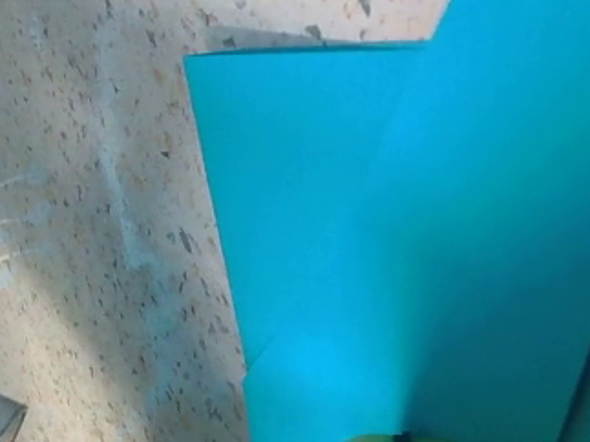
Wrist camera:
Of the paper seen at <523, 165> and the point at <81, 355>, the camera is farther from the point at <81, 355>.
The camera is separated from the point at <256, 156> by 10.3 centimetres.
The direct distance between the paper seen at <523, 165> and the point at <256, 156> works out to 4.6 centimetres.
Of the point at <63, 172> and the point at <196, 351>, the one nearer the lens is the point at <196, 351>.
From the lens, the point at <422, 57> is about 7.2 centimetres away.
